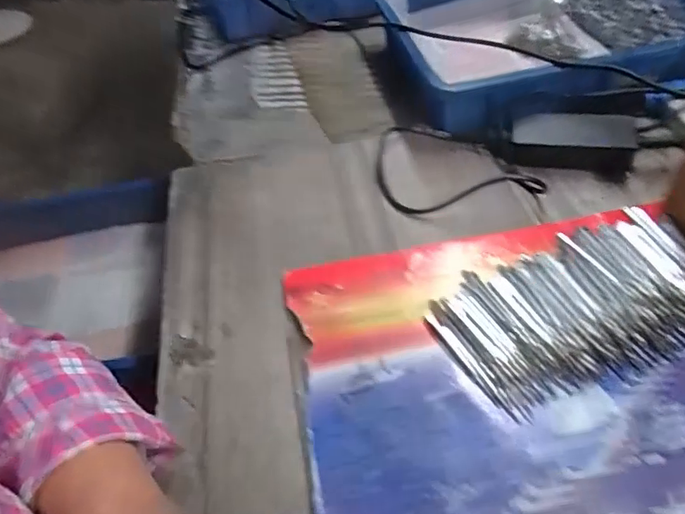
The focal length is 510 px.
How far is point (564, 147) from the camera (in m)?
0.549
